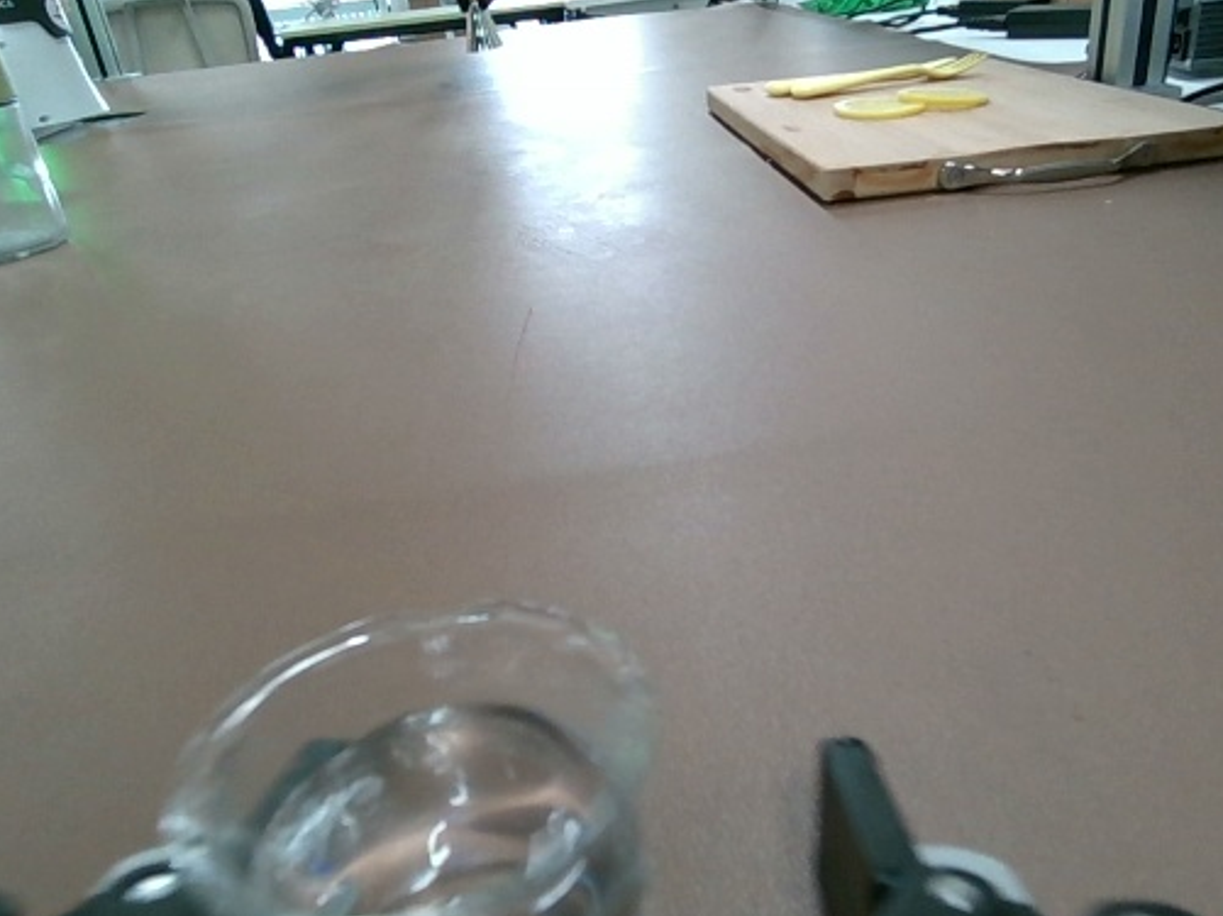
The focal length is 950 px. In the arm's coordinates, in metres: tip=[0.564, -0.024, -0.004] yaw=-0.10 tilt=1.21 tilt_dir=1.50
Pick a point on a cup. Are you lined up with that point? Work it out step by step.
Cup: at (404, 814)
Where the gripper would land if lowered vertically: (588, 773)
Gap right in the picture ≈ -0.025 m
Gap up in the picture ≈ -0.021 m
Picture right, in the arm's axes = (cos(yaw), sin(yaw)) = (cos(-0.10), sin(-0.10)) = (0.995, -0.100)
Picture up, in the arm's axes = (-sin(yaw), cos(yaw)) = (0.100, 0.995)
Move = gap right * picture right + gap up * picture up = -0.025 * (0.995, -0.100) + (-0.021) * (0.100, 0.995) = (-0.027, -0.018) m
Target = tip + move = (0.564, -0.024) + (-0.027, -0.018) = (0.537, -0.042) m
Length of the move = sqrt((-0.027)^2 + (-0.018)^2) = 0.032 m
Lined up (within 0.02 m)? 0.032 >= 0.02, so no
